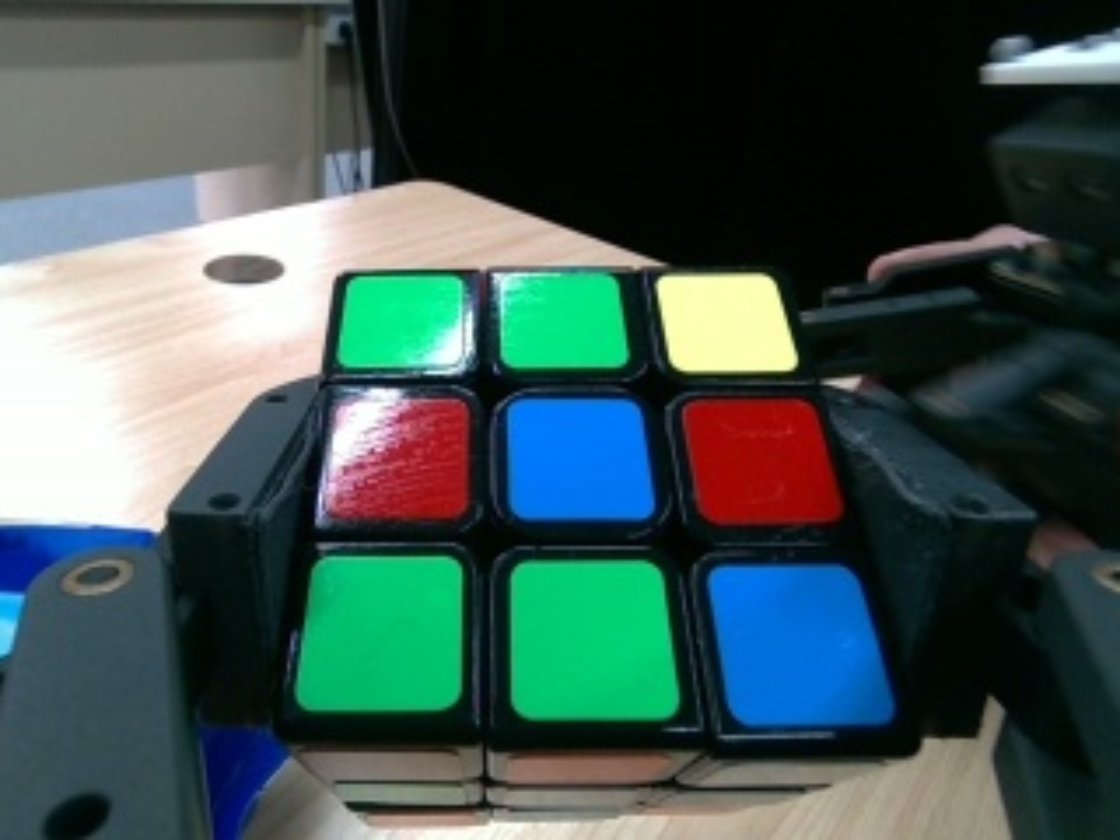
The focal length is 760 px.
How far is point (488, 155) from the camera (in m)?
1.40
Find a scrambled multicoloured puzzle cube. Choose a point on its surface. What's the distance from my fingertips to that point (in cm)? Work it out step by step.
Where the fingertips would meet: pixel (546, 433), depth: about 11.2 cm
Scrambled multicoloured puzzle cube: pixel (589, 638), depth: about 7.5 cm
Ahead = object depth - fingertip depth = 7.5 - 11.2 = -3.7 cm
Right of the fingertips: about 0.1 cm
Down from the fingertips: about 2.0 cm
Straight-line distance = sqrt(ahead^2 + right^2 + down^2) = sqrt((-3.7)^2 + 0.1^2 + 2.0^2) = 4.2 cm
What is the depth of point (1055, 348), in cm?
16.5
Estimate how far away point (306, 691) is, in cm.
7.3
